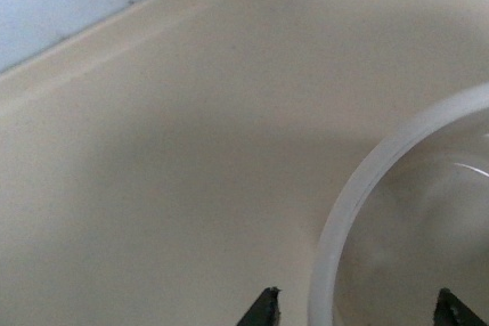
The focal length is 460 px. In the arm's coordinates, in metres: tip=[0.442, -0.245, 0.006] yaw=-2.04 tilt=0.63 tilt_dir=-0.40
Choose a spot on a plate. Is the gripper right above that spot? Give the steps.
Plate: pixel (148, 178)
Where the gripper would land: (346, 291)
Error right in the image ≈ -0.073 m
Error up in the image ≈ 0.034 m
Image right, in the arm's axes = (cos(yaw), sin(yaw)) = (cos(-2.04), sin(-2.04)) = (-0.452, -0.892)
Image up, in the arm's axes = (-sin(yaw), cos(yaw)) = (0.892, -0.452)
Move = error right × image right + error up × image up = -0.073 × (-0.452, -0.892) + 0.034 × (0.892, -0.452) = (0.063, 0.050) m
Goal = tip + move = (0.442, -0.245) + (0.063, 0.050) = (0.505, -0.195) m
Length of the move = √(0.063² + 0.050²) = 0.080 m
Lined up (within 0.02 m)? 0.080 ≥ 0.02, so no
